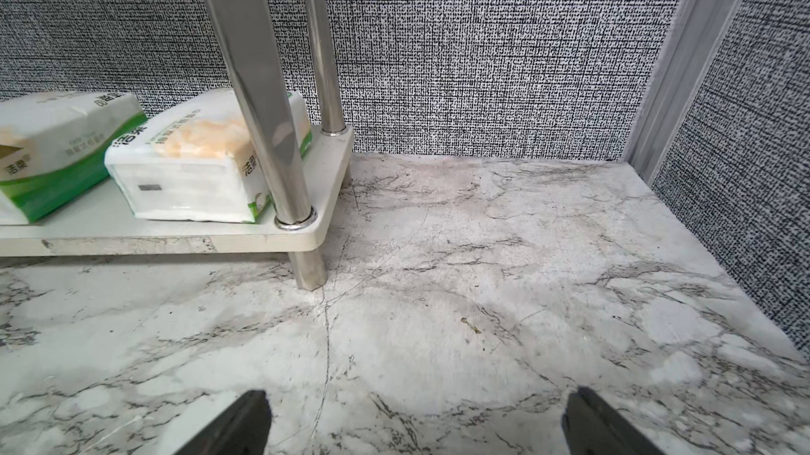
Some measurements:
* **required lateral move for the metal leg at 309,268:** left
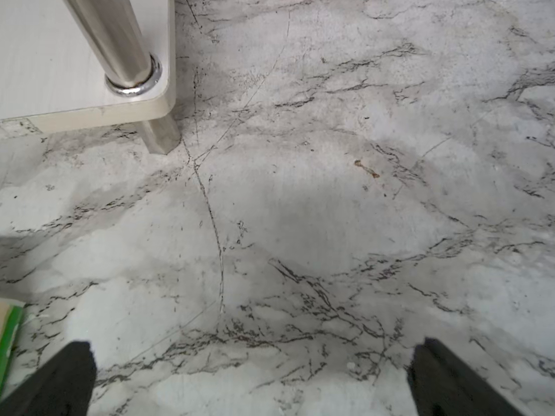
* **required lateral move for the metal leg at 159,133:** left
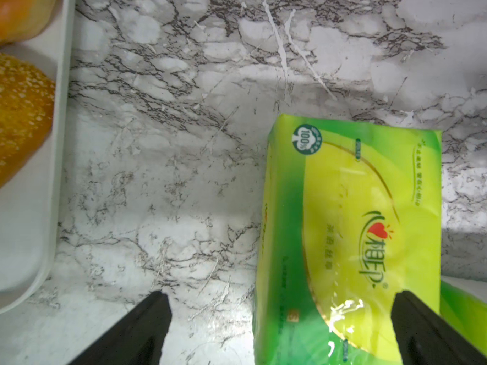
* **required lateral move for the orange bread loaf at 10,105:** left
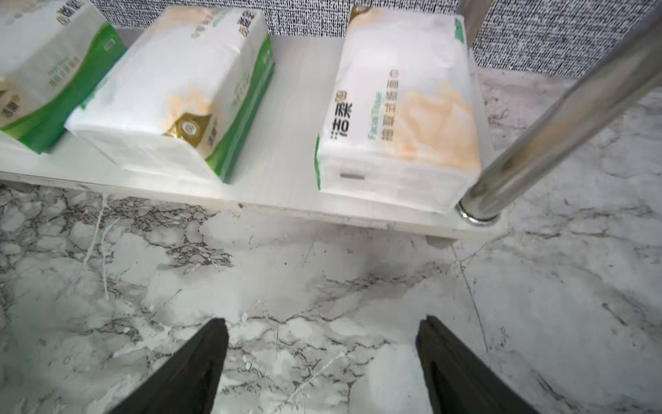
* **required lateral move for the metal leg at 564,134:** right
